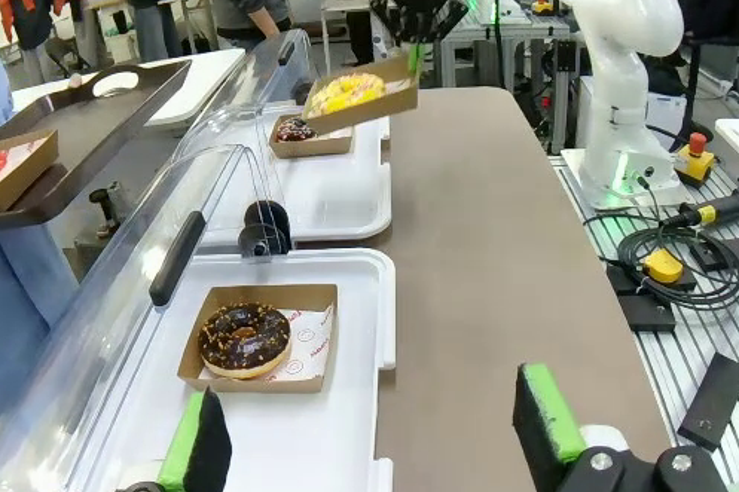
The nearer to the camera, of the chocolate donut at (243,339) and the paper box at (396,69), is the chocolate donut.
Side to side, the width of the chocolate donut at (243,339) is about 0.090 m.
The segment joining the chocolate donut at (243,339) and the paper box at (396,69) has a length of 0.375 m.
